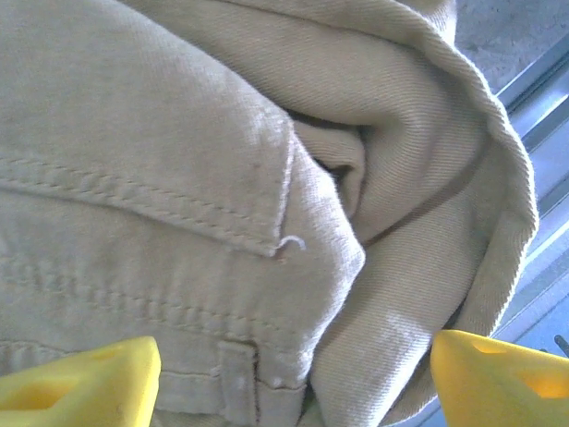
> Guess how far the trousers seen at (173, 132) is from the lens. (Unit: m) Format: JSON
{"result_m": 0.107}
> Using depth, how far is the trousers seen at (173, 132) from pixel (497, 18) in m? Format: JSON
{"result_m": 0.169}
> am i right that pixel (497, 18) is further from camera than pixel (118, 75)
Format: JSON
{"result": true}
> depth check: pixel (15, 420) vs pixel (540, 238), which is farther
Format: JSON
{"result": "pixel (540, 238)"}
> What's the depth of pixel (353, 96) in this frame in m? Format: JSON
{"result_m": 0.125}
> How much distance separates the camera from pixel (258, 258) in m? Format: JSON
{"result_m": 0.113}
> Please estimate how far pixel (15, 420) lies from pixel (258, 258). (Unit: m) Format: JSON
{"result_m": 0.068}
